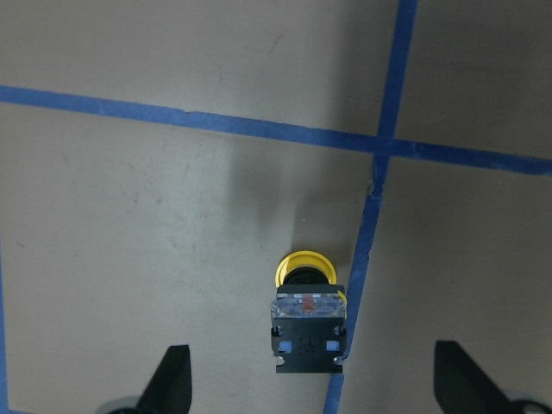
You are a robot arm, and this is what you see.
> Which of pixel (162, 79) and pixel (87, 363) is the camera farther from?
pixel (87, 363)
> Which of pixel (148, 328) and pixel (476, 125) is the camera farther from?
pixel (148, 328)
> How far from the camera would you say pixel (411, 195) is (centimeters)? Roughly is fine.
roughly 24 centimetres
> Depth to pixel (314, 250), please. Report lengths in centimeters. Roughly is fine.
roughly 26 centimetres
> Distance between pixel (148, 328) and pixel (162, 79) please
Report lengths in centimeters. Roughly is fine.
roughly 16 centimetres
